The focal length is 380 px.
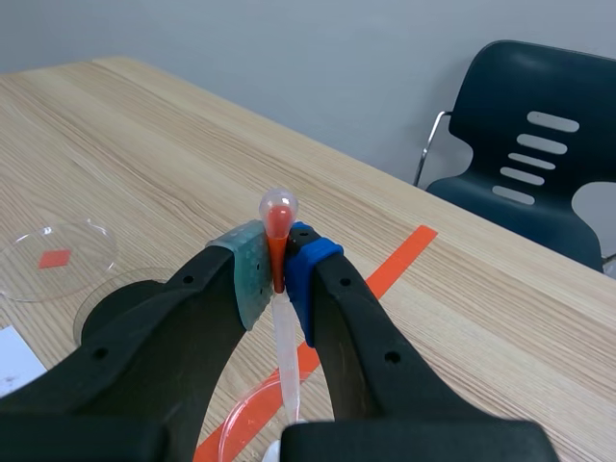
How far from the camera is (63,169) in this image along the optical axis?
418 mm

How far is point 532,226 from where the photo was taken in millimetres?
853

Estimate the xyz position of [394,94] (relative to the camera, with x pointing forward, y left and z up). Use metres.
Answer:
(0.926, -0.198, 0.331)

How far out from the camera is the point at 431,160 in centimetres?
101.2

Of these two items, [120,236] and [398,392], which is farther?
[120,236]

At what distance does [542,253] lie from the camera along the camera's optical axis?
0.396 m

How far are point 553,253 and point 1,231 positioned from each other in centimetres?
54.2

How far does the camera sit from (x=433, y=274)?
353 millimetres

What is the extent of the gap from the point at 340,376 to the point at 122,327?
0.044 meters

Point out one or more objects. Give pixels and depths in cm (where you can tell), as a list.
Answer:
- wood table [144,136]: 49.9 cm
- dropper [284,328]: 13.1 cm
- clear dish [89,240]
- dark blue chair [540,193]: 89.7 cm

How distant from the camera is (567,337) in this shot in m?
0.313

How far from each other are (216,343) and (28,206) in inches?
14.92

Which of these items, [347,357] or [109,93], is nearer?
[347,357]

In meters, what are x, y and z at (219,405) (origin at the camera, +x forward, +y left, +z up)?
(0.238, 0.060, -0.112)

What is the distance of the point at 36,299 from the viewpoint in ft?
0.929

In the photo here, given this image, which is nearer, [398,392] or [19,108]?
[398,392]

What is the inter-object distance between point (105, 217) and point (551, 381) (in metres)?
0.411

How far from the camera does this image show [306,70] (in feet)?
3.067
